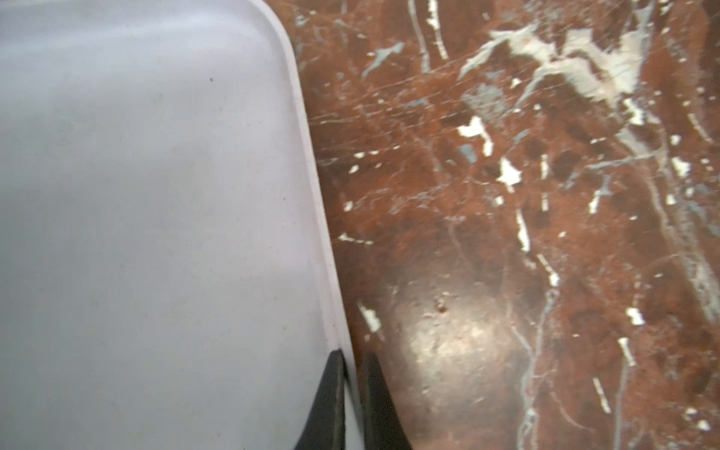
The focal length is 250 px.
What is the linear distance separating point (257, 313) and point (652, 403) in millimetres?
172

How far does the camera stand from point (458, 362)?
0.104 m

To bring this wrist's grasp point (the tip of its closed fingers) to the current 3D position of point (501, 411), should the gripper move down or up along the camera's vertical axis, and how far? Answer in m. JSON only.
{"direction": "down", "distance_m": 0.022}

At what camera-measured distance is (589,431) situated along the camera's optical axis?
10.7cm

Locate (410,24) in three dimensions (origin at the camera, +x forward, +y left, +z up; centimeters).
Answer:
(10.8, -2.2, 8.0)

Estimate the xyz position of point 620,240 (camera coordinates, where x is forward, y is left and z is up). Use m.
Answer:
(0.111, -0.115, -0.007)

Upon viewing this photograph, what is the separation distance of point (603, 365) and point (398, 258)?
9.9 cm

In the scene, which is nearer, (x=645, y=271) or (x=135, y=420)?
(x=135, y=420)

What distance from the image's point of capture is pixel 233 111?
0.100 metres

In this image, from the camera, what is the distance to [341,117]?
105 millimetres

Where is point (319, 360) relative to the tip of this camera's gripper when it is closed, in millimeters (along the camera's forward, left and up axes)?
(5, 15, 1)

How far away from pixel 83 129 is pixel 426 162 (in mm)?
132

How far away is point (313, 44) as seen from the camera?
0.344ft

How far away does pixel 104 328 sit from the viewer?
92mm

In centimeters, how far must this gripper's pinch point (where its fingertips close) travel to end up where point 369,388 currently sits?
1.8

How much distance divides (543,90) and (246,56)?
0.415 feet

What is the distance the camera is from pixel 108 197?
0.094 m

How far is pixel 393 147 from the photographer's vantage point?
0.349 ft

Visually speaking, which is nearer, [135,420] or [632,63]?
[135,420]

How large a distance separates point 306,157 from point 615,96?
13.9 cm

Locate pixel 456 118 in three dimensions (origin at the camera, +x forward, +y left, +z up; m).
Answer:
(0.108, -0.042, 0.042)

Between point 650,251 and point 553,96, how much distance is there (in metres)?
0.078

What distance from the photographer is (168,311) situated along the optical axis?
94mm

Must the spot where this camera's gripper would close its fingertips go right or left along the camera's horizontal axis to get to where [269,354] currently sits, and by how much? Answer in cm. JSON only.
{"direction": "left", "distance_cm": 3.3}
